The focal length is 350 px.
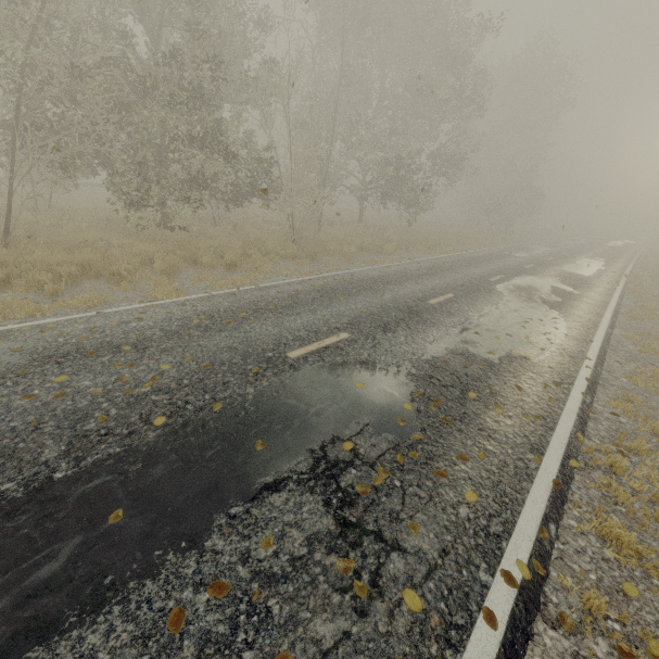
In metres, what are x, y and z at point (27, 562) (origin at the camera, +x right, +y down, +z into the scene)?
(-2.05, 1.58, 2.41)

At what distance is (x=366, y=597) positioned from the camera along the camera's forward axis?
249cm

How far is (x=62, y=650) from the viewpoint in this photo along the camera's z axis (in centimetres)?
203

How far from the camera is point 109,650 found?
205cm

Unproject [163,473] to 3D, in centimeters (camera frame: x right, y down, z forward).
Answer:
(-151, 131, 320)

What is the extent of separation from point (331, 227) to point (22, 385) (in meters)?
18.9

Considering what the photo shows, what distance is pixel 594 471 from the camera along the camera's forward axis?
13.7ft

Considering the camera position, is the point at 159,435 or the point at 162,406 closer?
the point at 159,435

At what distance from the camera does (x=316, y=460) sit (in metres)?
3.57

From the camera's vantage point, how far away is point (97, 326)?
5.84 m

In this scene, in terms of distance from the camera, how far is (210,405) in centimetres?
416

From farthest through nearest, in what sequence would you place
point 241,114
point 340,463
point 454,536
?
point 241,114, point 340,463, point 454,536

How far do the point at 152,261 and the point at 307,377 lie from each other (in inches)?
316

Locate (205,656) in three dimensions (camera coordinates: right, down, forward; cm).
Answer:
(-73, 192, 209)

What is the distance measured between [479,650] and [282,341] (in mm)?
4522

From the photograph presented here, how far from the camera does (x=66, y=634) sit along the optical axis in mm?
2094

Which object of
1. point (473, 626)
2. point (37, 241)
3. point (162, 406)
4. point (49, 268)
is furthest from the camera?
point (37, 241)

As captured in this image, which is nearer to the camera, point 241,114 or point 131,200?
point 131,200

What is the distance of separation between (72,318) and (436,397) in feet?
20.7

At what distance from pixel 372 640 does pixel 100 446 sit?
2870mm

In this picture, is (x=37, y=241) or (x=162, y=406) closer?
(x=162, y=406)

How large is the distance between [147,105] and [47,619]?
13736 millimetres

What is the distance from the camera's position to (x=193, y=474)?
3.22 m
